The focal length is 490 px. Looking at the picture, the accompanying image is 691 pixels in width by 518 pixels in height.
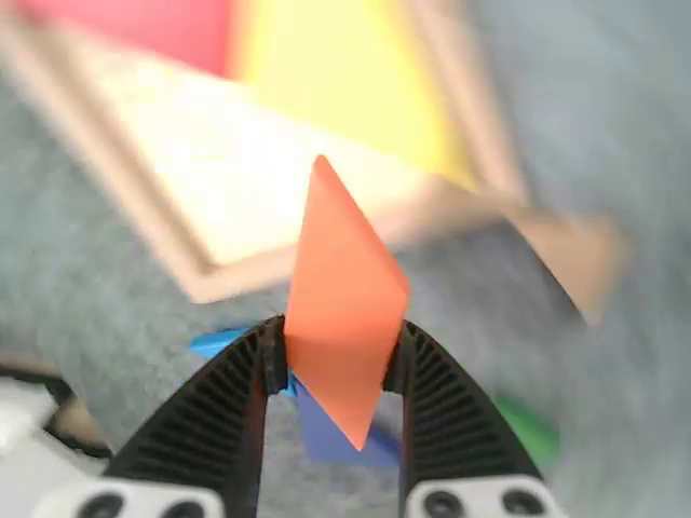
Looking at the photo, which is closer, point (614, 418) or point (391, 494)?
point (614, 418)

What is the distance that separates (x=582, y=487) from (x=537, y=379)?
0.072m

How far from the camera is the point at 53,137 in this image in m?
0.167

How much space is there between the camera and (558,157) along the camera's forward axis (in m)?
0.153

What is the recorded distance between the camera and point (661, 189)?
15.5 centimetres

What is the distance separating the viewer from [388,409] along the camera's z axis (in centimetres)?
21.7

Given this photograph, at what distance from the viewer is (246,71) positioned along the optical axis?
0.144 metres

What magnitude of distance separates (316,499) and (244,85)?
209mm

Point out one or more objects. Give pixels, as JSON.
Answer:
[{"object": "orange parallelogram", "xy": [343, 281]}]

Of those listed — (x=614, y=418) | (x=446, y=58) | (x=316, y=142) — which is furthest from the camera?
(x=614, y=418)

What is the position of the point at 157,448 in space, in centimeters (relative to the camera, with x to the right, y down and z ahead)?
(-3.1, 3.3, 8.3)

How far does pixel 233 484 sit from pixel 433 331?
0.411ft

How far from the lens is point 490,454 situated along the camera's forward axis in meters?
0.083

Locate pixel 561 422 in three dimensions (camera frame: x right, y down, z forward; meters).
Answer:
(0.094, 0.072, 0.209)

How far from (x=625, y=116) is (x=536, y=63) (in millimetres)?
32

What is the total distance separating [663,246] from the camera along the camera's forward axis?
16.4cm

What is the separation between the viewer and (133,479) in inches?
3.01
